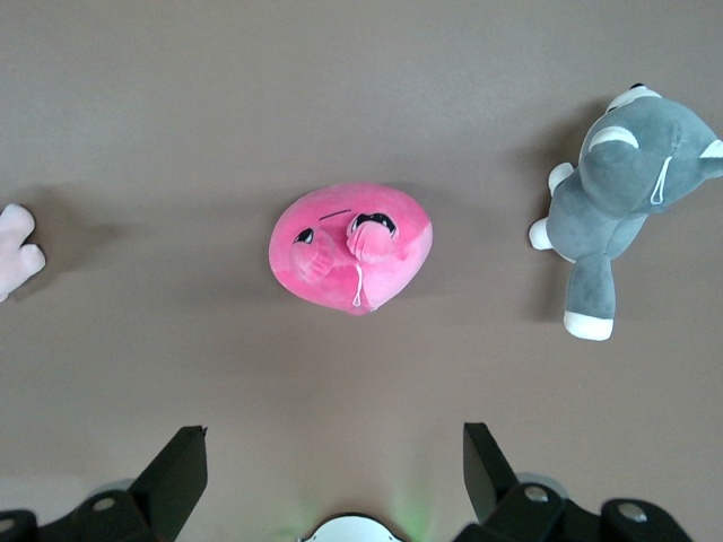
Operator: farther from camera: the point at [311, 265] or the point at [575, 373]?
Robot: The point at [575, 373] is farther.
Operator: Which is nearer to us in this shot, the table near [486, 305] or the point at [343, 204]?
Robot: It's the point at [343, 204].
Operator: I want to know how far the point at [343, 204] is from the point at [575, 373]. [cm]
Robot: 42.9 cm or so.
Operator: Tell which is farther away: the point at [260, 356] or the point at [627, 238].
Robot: It would be the point at [260, 356].
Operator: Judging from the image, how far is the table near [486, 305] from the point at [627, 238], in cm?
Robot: ~19.2 cm
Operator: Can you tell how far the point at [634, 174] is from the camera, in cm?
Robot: Estimated at 41.0 cm.
